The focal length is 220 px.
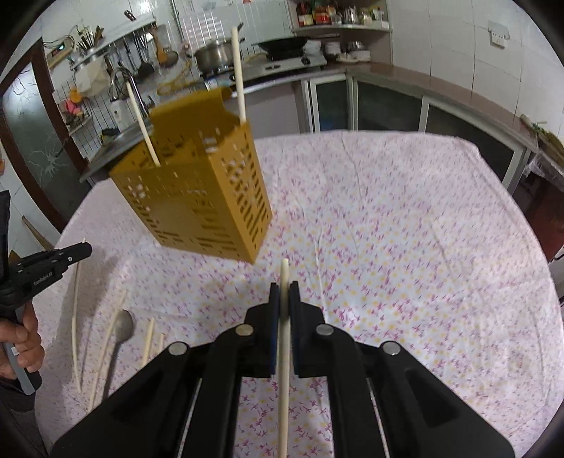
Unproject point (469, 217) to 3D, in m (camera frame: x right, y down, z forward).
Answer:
(0.256, -0.020, 0.215)

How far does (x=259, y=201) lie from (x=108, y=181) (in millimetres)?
573

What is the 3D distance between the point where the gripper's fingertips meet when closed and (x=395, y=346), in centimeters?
8.0

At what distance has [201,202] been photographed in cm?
17.9

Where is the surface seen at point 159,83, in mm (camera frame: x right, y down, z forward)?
(-777, -938, 970)

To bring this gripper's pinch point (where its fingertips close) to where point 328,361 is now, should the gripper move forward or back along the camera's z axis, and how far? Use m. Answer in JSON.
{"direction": "back", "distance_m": 0.068}

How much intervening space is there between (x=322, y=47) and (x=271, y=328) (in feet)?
6.347

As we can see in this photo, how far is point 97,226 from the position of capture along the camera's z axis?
0.346 meters

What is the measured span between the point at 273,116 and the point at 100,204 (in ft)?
3.198

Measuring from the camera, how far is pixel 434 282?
179mm

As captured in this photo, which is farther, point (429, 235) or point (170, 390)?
point (429, 235)

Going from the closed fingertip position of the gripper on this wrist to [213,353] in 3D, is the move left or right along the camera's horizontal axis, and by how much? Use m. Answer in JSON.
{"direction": "left", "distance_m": 0.023}

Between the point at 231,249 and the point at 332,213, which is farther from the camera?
the point at 332,213

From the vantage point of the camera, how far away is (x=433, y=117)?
2.382 ft

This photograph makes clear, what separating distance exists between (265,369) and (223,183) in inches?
5.41

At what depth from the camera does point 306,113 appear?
111.0 cm

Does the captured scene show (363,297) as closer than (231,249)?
Yes

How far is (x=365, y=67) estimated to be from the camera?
1.034 meters

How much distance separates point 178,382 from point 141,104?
4.744 ft

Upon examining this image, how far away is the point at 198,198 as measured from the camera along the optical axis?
176mm

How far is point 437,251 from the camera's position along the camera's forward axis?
198 millimetres

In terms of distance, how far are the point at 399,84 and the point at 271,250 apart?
1091 mm

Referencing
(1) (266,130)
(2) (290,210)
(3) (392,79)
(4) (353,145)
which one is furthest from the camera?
(1) (266,130)

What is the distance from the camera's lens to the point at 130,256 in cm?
27.0

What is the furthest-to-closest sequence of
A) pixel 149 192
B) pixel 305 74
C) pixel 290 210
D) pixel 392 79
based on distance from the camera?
pixel 305 74
pixel 392 79
pixel 290 210
pixel 149 192

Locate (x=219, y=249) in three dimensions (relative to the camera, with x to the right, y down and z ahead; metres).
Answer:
(-0.070, 0.020, 0.234)

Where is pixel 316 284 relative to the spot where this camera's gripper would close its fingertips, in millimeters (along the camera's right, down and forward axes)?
(32, 15, 78)
